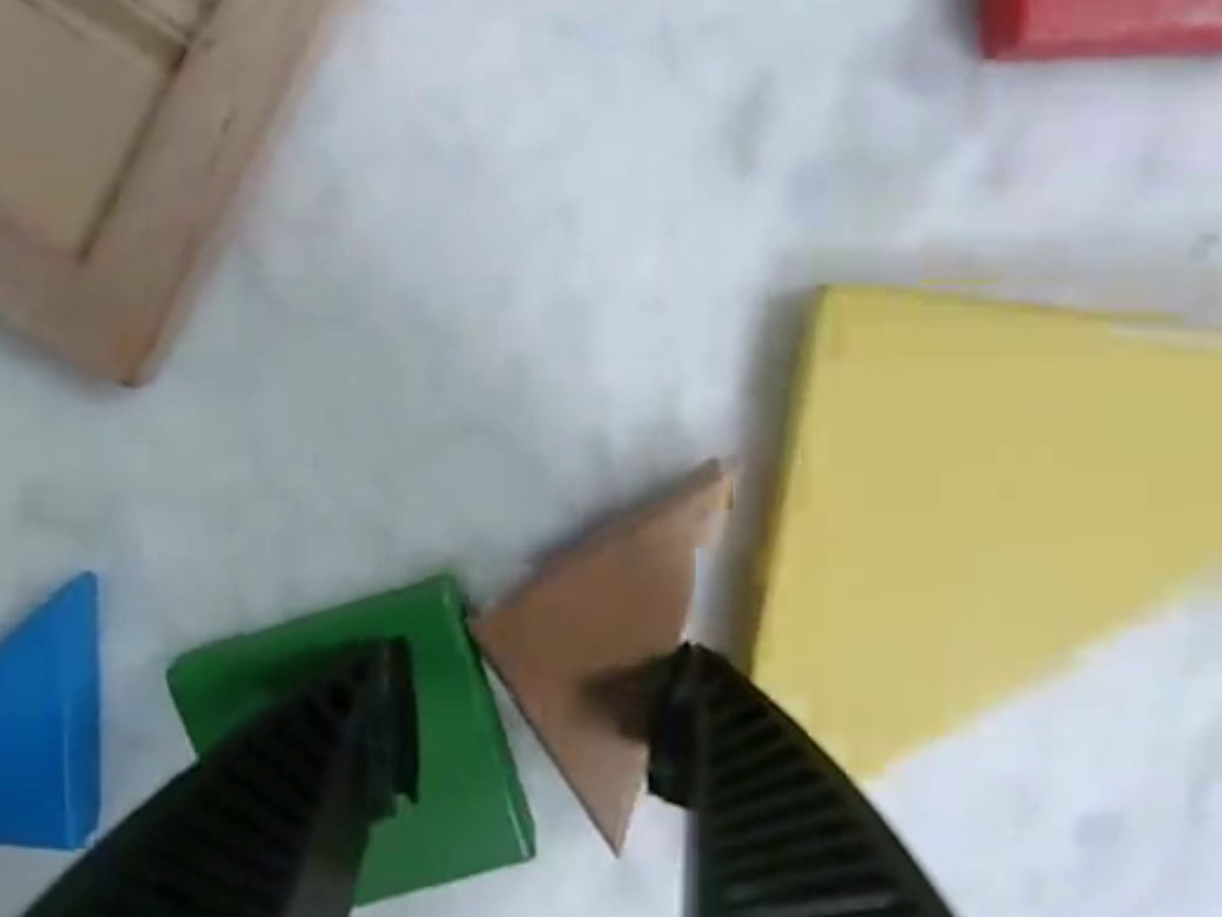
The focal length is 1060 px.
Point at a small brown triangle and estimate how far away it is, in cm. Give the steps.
Pixel: (600, 631)
Edge pixels: (494, 603), (664, 657)
Size in the image = sqrt((664 - 494)^2 + (657 - 603)^2) = 178 px
Actual size: about 2.0 cm
Distance from the camera = focal length * actual size / size in the image = 1060 * 2.0 / 178 = 11.9 cm
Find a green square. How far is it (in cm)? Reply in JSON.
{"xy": [466, 795], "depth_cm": 12.4}
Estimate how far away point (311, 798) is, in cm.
10.0
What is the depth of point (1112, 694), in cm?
12.3
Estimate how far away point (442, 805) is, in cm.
12.4
